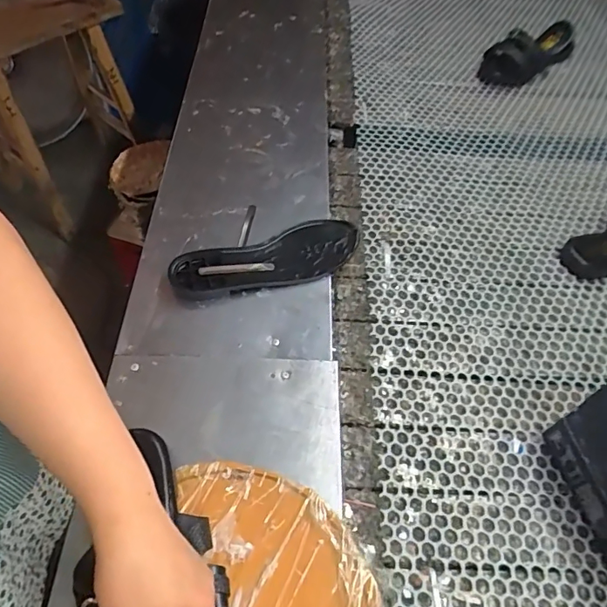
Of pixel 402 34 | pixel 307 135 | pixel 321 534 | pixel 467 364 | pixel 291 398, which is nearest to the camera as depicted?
pixel 321 534

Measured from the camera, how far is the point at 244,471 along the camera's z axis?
453 millimetres

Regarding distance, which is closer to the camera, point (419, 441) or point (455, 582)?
point (455, 582)

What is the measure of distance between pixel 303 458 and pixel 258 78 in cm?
71.4

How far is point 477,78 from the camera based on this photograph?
943 mm

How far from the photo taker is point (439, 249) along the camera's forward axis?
67.0cm

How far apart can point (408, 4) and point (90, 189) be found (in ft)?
4.79

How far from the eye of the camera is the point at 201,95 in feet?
2.78

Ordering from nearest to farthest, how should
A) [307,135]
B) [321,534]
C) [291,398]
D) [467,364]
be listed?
[321,534] < [291,398] < [467,364] < [307,135]

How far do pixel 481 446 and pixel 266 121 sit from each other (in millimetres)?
584

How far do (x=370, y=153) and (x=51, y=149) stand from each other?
1.66 metres

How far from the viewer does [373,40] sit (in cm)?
104.5

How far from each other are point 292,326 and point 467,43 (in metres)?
0.83

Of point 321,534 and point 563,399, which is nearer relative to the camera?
point 321,534

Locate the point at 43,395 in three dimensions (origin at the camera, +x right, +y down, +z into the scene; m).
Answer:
(-0.172, 0.061, 0.321)

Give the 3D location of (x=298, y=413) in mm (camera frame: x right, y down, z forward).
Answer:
(-5, 113, 500)

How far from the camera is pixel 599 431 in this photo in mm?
444

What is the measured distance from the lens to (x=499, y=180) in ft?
2.52

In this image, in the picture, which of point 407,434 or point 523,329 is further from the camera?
point 523,329

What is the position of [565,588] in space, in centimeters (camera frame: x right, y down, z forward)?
(23.9, 26.0, 44.5)

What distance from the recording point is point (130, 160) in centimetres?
127.6

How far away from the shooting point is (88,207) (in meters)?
2.02

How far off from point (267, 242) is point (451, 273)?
0.809ft
